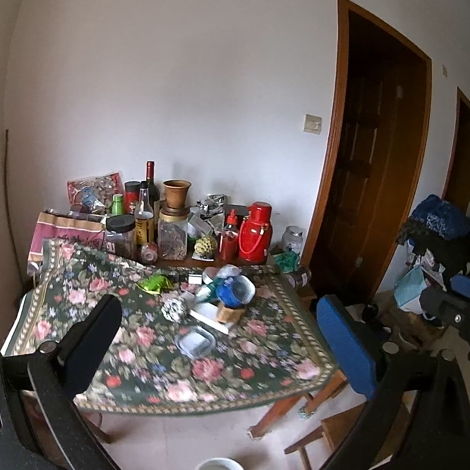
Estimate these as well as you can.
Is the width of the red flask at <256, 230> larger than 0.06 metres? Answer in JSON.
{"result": true}
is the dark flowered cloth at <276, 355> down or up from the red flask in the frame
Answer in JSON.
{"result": "down"}
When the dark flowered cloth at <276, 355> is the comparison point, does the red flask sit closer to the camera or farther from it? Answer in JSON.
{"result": "farther"}
